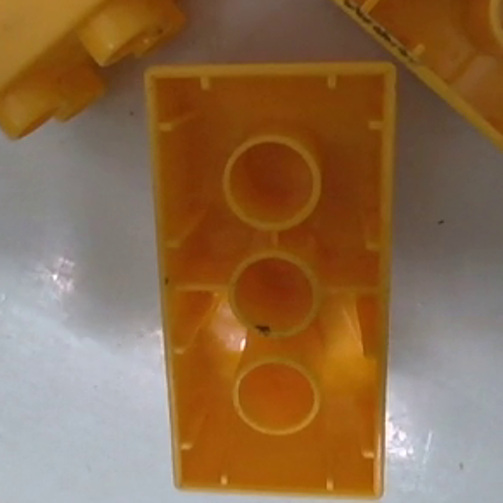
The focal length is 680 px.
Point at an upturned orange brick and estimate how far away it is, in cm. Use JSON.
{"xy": [272, 280], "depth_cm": 9.8}
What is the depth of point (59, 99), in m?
0.088
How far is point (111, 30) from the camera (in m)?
0.081
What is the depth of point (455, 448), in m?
0.123
